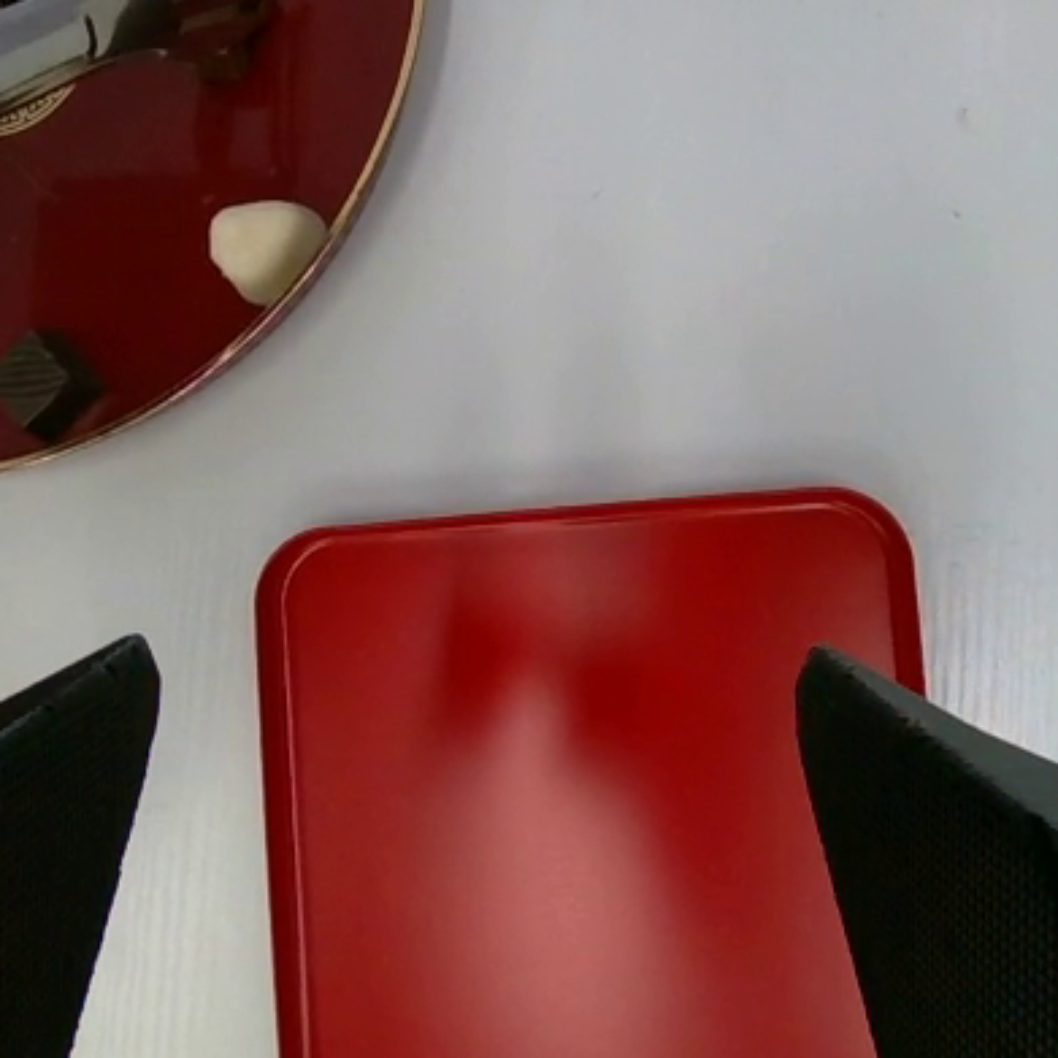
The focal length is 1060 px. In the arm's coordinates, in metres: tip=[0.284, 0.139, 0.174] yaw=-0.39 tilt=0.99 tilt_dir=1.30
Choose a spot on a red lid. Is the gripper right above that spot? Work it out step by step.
Red lid: pixel (561, 953)
Where the gripper would land: (581, 660)
Gap right in the image ≈ -0.006 m
Gap up in the image ≈ -0.083 m
Image right, in the arm's axes = (cos(yaw), sin(yaw)) = (cos(-0.39), sin(-0.39)) = (0.925, -0.380)
Image up, in the arm's axes = (-sin(yaw), cos(yaw)) = (0.380, 0.925)
Move = gap right * image right + gap up * image up = -0.006 * (0.925, -0.380) + (-0.083) * (0.380, 0.925) = (-0.037, -0.074) m
Goal = tip + move = (0.284, 0.139) + (-0.037, -0.074) = (0.247, 0.065) m
Length of the move = sqrt((-0.037)^2 + (-0.074)^2) = 0.083 m
Lined up (within 0.02 m)? 0.083 >= 0.02, so no
